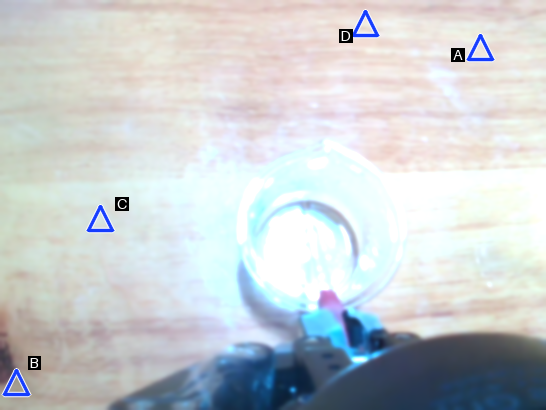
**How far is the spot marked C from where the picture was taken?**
The spot marked C sits about 0.323 m away.

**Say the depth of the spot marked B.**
Depth: 0.304 m.

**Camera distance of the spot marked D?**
Close to 0.351 m.

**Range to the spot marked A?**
It's about 0.349 m away.

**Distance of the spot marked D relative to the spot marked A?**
It comes to 0.072 m.

